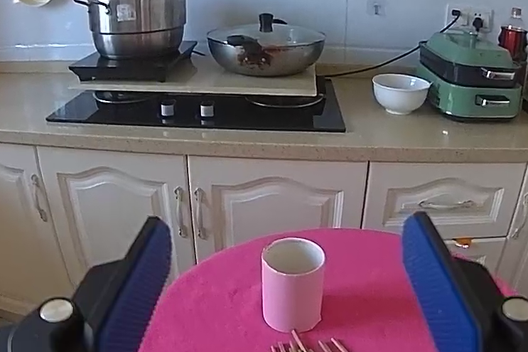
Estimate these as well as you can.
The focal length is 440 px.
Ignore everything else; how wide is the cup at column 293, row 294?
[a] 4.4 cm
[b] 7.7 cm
b
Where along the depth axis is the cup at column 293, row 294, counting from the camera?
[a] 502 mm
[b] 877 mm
a
